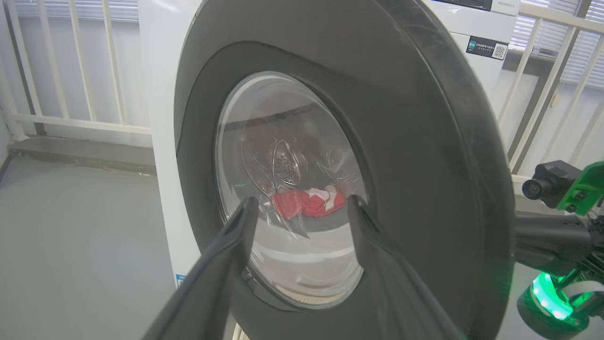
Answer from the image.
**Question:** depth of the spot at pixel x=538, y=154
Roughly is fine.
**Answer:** 1.3m

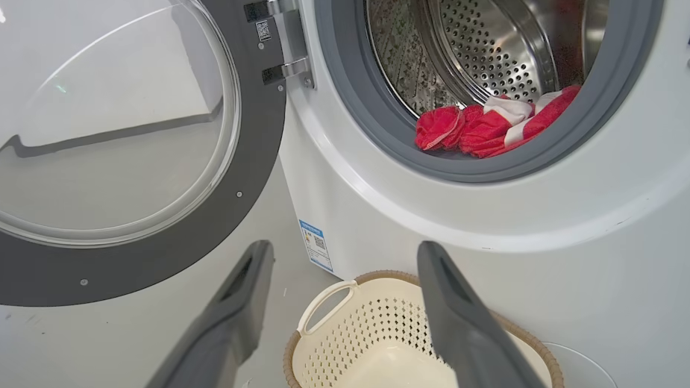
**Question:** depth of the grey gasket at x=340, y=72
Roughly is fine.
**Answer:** 0.5m

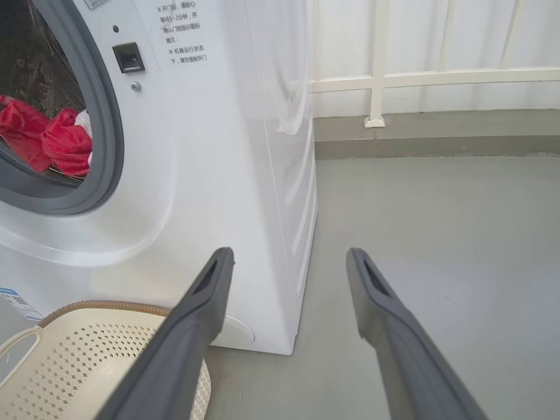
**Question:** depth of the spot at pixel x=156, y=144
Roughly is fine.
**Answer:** 0.3m

